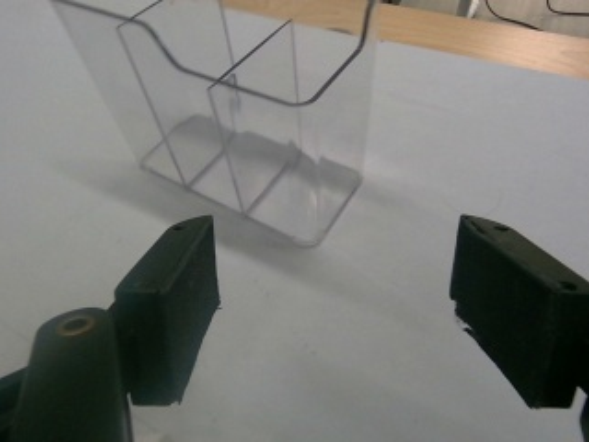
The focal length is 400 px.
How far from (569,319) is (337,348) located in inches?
4.49

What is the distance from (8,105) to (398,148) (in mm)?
287

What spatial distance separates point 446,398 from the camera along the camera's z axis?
0.155 m

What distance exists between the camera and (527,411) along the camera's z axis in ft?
0.494

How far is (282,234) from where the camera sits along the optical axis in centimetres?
20.9

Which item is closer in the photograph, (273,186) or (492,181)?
(273,186)

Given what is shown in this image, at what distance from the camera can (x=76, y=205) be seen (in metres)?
0.233

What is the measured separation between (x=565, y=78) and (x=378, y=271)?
206 millimetres

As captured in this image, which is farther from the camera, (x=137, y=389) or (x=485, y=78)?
(x=485, y=78)

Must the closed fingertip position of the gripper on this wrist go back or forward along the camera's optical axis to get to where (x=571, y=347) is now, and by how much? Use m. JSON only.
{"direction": "back", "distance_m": 0.044}

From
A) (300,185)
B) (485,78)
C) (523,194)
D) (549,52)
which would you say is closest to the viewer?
(300,185)

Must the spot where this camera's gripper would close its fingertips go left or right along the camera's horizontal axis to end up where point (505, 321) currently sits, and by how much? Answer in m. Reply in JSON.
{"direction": "right", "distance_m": 0.032}

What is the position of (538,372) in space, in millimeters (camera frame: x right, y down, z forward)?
(44, 28, 72)

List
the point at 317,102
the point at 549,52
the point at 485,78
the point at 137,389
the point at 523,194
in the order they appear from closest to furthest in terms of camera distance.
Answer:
the point at 137,389
the point at 317,102
the point at 523,194
the point at 485,78
the point at 549,52

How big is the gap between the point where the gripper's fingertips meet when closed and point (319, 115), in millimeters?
55

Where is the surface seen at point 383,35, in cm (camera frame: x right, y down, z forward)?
(8.0, -16.5, 35.5)

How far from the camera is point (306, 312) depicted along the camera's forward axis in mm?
181

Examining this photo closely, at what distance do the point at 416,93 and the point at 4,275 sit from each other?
26.9 centimetres

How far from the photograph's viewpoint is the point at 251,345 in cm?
17.4

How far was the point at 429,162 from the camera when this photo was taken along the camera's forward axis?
232 millimetres

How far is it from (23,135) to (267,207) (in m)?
0.200

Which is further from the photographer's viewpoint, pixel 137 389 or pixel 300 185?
pixel 300 185

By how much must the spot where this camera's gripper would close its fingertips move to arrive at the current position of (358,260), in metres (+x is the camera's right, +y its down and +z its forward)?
(0.021, 0.013, 0.083)

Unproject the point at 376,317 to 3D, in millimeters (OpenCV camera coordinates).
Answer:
(36, 43, 177)

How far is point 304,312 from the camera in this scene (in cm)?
18.1

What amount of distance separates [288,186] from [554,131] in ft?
0.584

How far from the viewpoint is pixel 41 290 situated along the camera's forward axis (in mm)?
199
